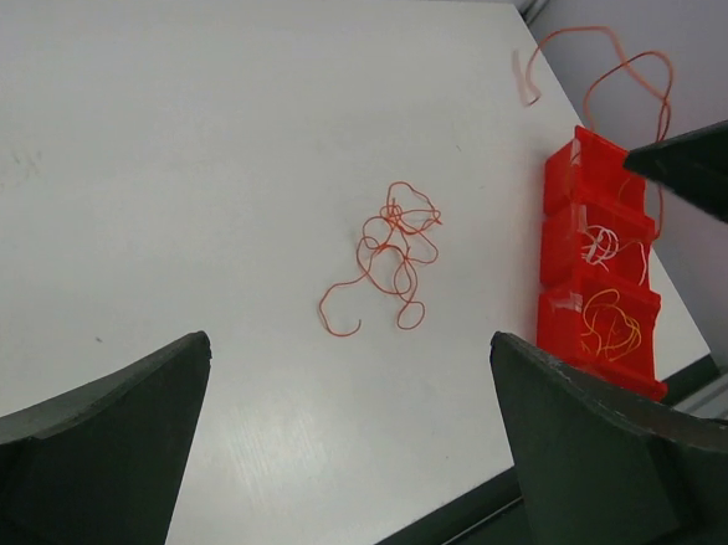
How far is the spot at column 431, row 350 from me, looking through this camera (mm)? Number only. 571
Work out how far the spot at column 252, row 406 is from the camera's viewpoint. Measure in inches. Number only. 18.5
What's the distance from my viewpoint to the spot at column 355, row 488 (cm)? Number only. 47.8
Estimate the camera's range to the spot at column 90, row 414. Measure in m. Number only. 0.083
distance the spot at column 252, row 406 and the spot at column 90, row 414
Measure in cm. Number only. 40.7
